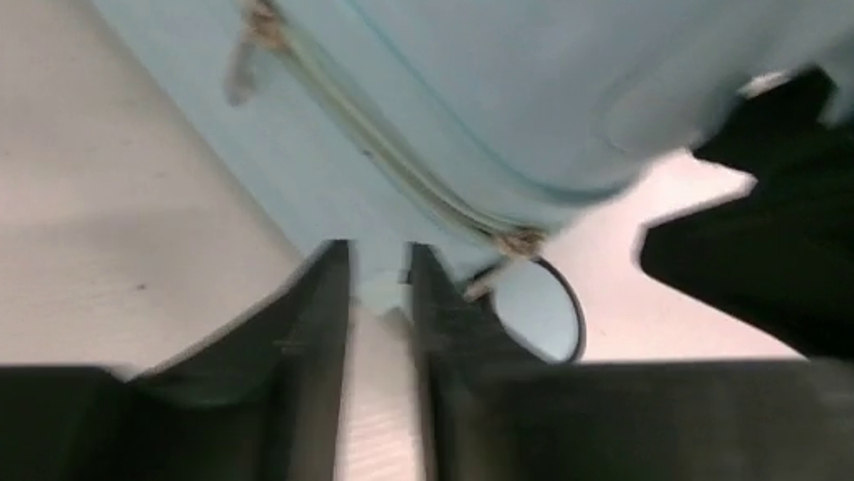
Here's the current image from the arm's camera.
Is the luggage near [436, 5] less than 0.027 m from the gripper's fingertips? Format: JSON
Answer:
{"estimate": false}
